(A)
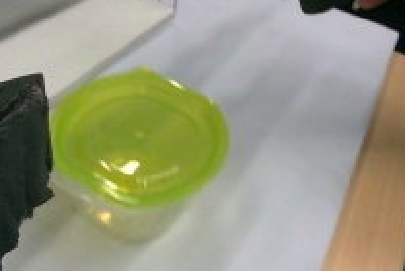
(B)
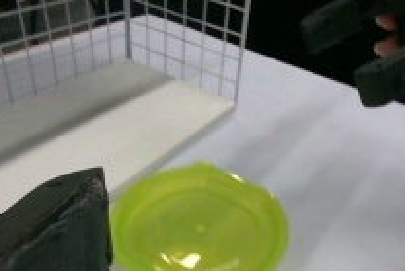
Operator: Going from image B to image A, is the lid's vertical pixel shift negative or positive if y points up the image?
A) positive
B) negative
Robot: A) positive
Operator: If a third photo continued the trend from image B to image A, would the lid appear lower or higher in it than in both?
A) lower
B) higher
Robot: B) higher
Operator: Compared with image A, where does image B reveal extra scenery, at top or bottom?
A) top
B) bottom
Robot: A) top
